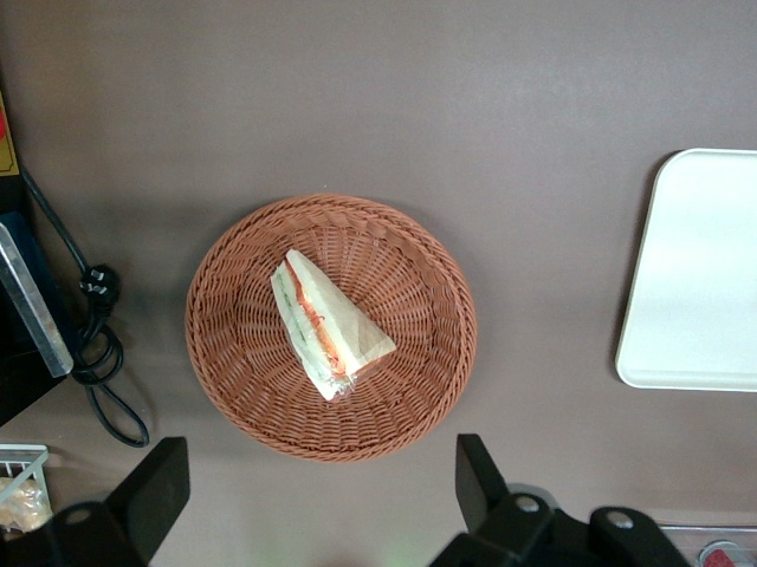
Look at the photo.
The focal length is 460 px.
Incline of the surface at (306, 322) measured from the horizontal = 46°
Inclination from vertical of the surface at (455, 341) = 27°
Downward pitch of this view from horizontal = 72°
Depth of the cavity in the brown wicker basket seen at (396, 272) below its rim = 4.6 cm
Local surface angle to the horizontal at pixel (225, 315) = 57°
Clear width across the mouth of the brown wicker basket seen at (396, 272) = 27.4 cm
